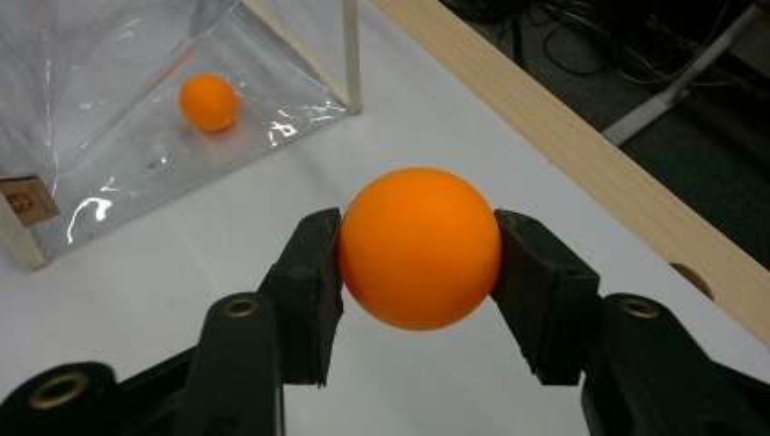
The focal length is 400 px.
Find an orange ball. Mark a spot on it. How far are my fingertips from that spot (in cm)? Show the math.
Where the fingertips would meet: pixel (415, 240), depth ≈ 11.2 cm
Orange ball: pixel (418, 242), depth ≈ 7.7 cm
Ahead = object depth - fingertip depth = 7.7 - 11.2 = -3.5 cm
Right of the fingertips ≈ -0.2 cm
Down from the fingertips ≈ -0.2 cm
Distance = sqrt(ahead^2 + right^2 + down^2) = sqrt((-3.5)^2 + (-0.2)^2 + (-0.2)^2) = 3.5 cm
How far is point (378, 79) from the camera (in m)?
0.357
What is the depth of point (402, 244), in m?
0.078
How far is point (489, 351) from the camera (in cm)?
24.8
